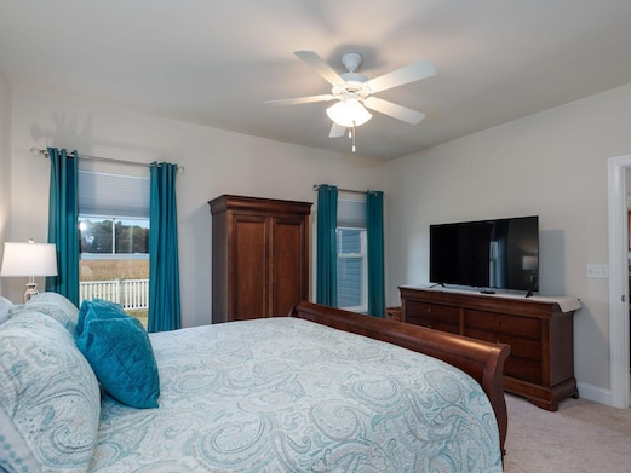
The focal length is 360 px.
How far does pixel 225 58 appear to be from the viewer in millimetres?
2654

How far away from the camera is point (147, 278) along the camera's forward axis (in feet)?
12.5

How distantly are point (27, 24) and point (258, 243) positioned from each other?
233cm

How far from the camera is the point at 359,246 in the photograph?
530 cm

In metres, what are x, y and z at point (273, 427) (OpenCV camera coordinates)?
(-0.13, 0.61, 1.14)

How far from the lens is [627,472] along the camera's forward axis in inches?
78.4

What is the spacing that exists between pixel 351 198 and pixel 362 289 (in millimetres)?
1344

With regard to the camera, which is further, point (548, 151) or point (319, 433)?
point (548, 151)

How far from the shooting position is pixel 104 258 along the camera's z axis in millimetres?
3603

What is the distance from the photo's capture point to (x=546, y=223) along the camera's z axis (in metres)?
3.42

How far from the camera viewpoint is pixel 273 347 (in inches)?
80.2

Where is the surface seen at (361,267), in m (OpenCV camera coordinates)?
(0.70, 0.47, 5.28)

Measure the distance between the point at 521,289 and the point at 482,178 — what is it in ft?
4.59

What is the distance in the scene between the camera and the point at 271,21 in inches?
87.2

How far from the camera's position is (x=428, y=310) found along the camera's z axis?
3.91 meters

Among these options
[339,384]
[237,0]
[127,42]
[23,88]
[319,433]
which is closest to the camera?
[319,433]

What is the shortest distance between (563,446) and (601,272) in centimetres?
156

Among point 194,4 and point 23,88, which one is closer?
point 194,4

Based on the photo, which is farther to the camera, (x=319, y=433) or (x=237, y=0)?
(x=237, y=0)

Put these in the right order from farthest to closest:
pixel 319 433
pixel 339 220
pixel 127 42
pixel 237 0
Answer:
1. pixel 339 220
2. pixel 127 42
3. pixel 237 0
4. pixel 319 433

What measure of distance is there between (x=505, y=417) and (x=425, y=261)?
10.6ft

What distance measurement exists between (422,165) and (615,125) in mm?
2175

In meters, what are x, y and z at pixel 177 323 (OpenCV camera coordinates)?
(-1.38, 0.88, 3.65)
